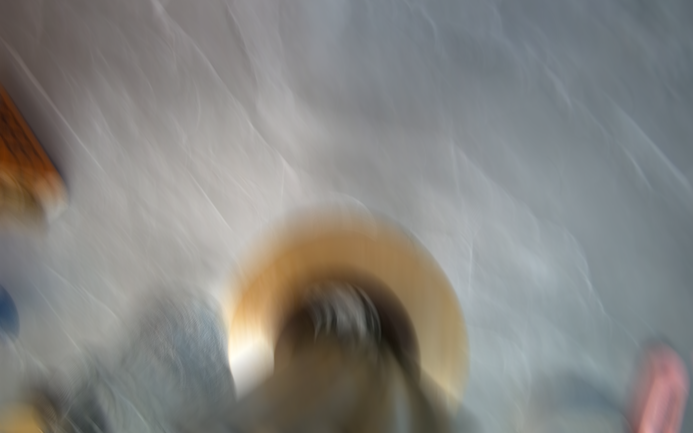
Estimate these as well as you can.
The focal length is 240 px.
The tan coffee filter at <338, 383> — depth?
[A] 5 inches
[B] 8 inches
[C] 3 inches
[C] 3 inches
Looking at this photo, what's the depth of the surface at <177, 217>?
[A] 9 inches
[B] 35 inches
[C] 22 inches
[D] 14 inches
[A] 9 inches
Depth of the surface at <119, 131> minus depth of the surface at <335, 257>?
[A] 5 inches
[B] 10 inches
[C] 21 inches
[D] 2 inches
[A] 5 inches
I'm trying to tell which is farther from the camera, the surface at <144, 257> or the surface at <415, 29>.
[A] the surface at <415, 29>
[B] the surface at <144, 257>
[B] the surface at <144, 257>
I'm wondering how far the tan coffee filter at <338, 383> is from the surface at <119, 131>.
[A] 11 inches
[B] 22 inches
[A] 11 inches
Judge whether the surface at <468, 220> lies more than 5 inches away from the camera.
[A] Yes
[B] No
[A] Yes
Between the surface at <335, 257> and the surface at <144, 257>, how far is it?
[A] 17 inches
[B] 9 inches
[B] 9 inches
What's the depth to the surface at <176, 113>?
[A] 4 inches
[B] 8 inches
[B] 8 inches
